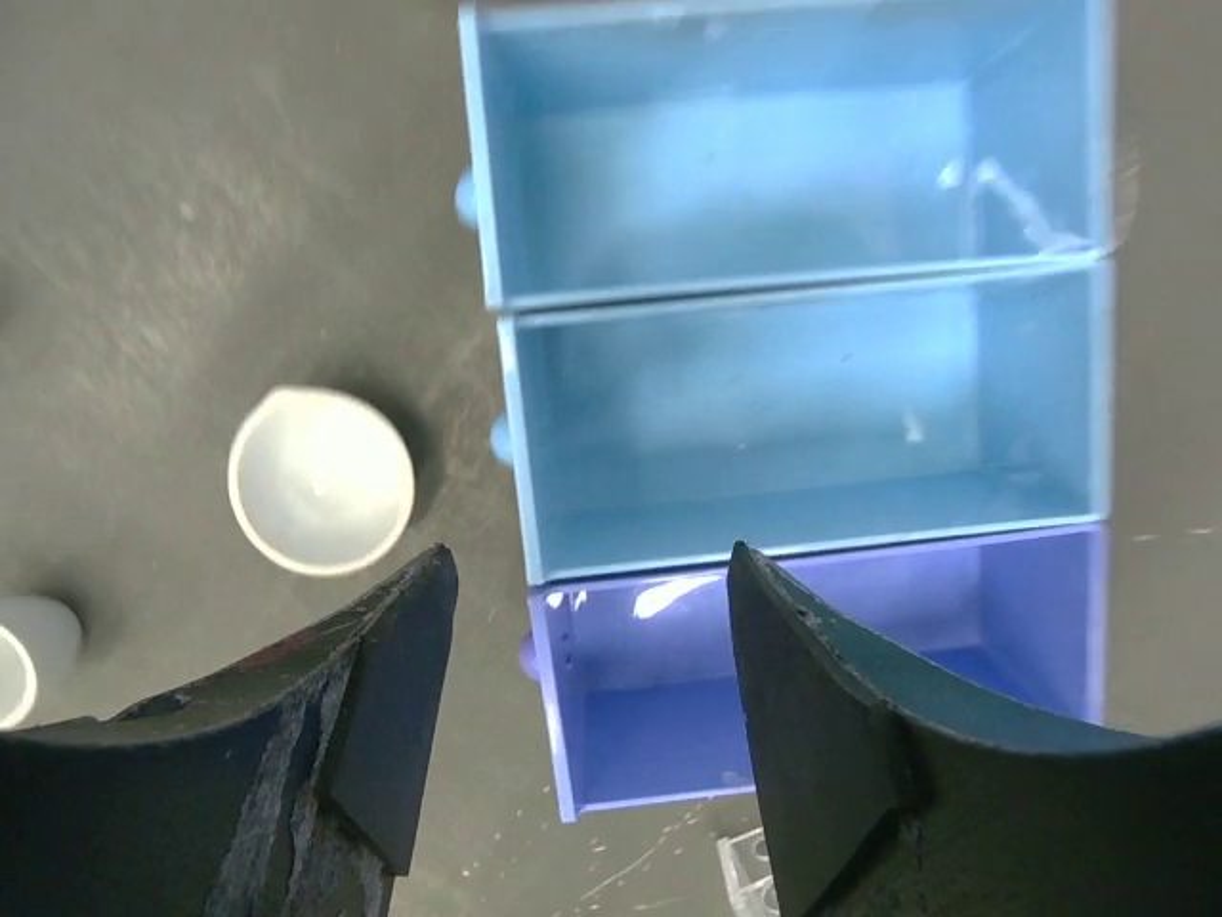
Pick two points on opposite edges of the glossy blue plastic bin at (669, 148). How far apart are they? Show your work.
Physical span ≈ 17.0 cm
Edge pixels: (475, 159), (1110, 128)
Span in the image = sqrt((1110 - 475)^2 + (159 - 128)^2) = 636 px
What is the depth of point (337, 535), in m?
0.268
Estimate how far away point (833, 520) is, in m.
0.237
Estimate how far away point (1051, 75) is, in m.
0.213
